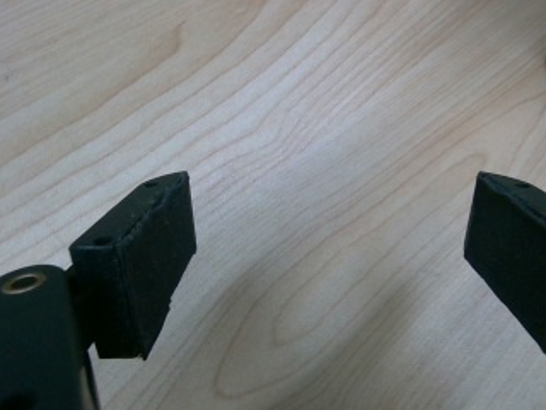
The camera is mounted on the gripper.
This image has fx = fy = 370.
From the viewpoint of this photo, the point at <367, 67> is 15.7 cm away.
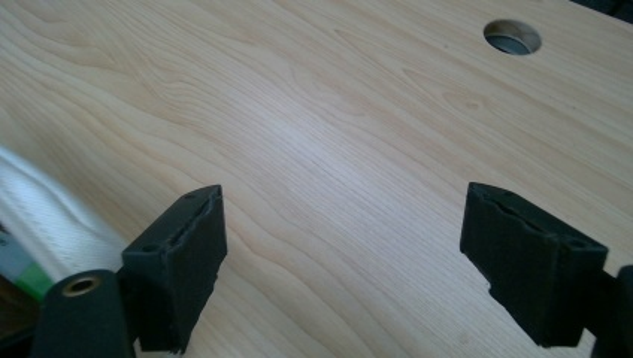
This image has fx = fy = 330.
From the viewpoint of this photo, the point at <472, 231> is 8.5 cm away.
